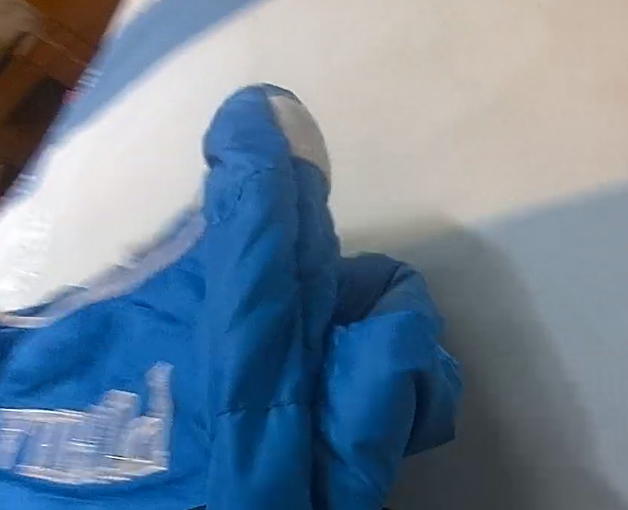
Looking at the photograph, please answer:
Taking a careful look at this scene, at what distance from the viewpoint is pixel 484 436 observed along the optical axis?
0.166 meters

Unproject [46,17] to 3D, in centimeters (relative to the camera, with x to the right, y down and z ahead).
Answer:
(-128.1, -128.7, 184.0)

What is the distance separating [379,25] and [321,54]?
0.050 meters

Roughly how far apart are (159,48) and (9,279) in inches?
13.96

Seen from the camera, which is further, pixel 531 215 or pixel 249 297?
pixel 531 215

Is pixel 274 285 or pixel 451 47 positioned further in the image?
pixel 451 47

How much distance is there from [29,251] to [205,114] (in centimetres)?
30.7

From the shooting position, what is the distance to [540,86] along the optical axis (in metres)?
0.223

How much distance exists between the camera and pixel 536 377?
16.6cm

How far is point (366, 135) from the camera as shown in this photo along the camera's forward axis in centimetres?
27.2

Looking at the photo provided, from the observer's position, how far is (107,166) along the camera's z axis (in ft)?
1.489

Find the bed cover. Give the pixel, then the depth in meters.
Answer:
(621, 178), 0.180 meters

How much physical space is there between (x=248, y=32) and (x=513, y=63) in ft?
0.875

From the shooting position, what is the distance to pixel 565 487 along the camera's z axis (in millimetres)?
140

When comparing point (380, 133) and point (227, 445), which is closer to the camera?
point (227, 445)

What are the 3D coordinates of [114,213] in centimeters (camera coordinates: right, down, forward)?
(-18.1, -4.4, 39.9)

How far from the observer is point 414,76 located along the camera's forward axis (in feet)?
0.897

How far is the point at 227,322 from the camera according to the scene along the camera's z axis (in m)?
0.091
